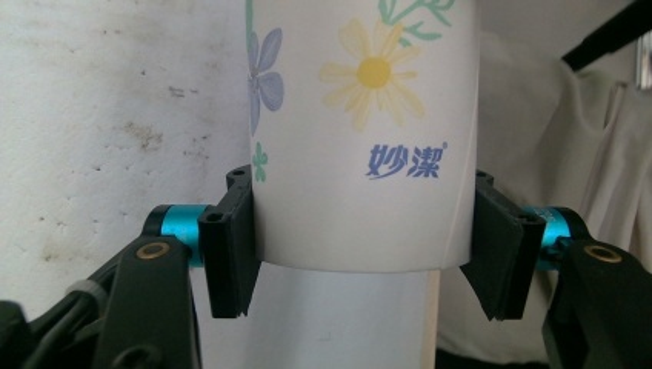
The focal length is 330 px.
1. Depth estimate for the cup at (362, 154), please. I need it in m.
0.06 metres.
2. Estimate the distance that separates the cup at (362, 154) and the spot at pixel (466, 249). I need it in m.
0.03 metres.
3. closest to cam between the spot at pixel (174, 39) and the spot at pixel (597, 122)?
The spot at pixel (174, 39).
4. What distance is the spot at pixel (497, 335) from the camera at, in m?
0.36 metres.
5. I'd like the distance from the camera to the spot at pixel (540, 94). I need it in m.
0.36 metres.
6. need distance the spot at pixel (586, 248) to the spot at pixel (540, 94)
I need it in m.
0.36 metres.
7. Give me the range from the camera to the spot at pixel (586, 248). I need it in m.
0.06 metres.
